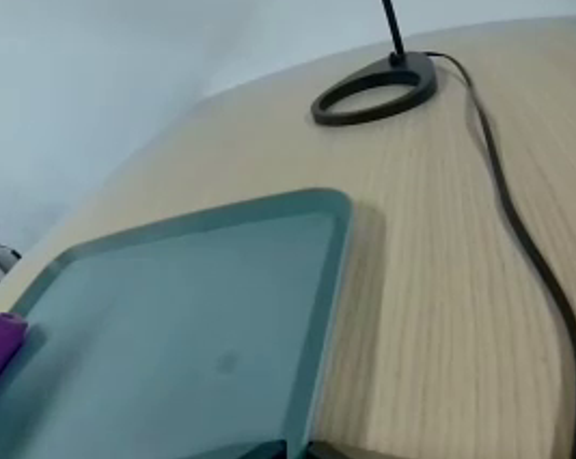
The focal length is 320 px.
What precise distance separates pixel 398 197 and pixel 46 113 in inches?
58.66

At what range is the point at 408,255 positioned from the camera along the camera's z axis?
156 millimetres

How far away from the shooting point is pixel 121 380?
153mm

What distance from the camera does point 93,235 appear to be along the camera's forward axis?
0.389 meters

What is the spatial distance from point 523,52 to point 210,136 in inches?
18.14

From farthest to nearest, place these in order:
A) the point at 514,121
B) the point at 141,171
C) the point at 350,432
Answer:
the point at 141,171 > the point at 514,121 > the point at 350,432

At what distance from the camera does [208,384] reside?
13.7 cm

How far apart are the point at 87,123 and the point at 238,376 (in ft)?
4.339

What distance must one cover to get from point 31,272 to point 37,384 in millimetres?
302

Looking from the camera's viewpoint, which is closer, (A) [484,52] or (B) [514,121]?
(B) [514,121]

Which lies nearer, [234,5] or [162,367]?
[162,367]

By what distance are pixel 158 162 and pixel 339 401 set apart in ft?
1.687

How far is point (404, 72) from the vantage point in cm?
36.8

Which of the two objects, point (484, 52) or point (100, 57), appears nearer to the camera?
point (484, 52)

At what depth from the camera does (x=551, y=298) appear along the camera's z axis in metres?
0.106

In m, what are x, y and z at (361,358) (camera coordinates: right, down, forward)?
(0.029, 0.051, 0.121)

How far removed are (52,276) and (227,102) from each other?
54.9 cm

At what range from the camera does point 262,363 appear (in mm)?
134

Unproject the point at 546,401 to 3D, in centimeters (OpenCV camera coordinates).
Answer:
(8.4, 5.3, 7.8)

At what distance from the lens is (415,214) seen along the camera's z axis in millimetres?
180

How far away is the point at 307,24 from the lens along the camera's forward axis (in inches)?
29.34

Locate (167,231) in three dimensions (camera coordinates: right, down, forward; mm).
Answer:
(-100, 0, 264)

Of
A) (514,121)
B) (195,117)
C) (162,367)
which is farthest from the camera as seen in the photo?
(195,117)
